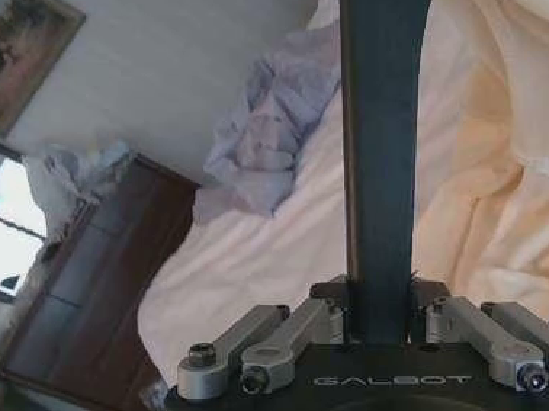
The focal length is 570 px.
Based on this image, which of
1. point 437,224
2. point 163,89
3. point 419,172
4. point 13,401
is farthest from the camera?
point 163,89

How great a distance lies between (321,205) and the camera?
0.72 metres

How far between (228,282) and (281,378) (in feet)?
2.67

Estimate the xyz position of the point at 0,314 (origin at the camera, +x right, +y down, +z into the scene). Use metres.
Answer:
(-1.310, 0.519, 2.987)

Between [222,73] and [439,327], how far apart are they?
330.5 cm

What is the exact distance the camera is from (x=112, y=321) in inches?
108.10

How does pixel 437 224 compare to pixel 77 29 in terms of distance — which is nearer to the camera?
pixel 437 224

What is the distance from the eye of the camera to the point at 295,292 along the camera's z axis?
657mm

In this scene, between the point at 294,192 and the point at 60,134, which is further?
the point at 60,134

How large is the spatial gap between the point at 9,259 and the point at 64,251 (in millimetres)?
471

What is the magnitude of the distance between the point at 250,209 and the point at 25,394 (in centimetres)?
237.9

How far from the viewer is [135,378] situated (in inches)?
108.80

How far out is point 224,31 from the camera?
336.4 cm

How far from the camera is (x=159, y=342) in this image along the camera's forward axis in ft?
3.85

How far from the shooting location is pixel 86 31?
314.4cm

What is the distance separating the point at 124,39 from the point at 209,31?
0.48 metres

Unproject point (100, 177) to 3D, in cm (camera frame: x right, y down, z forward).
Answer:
(-77.7, -13.0, 270.6)

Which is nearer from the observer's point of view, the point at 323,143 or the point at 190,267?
the point at 323,143

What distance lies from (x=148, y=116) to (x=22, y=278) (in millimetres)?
1025

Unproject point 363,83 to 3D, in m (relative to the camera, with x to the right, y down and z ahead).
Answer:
(0.031, -0.042, 0.193)

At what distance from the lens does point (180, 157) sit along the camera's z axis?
129.33 inches

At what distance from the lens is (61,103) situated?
310.6cm

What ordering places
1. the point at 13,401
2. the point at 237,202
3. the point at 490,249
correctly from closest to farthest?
the point at 490,249 < the point at 237,202 < the point at 13,401
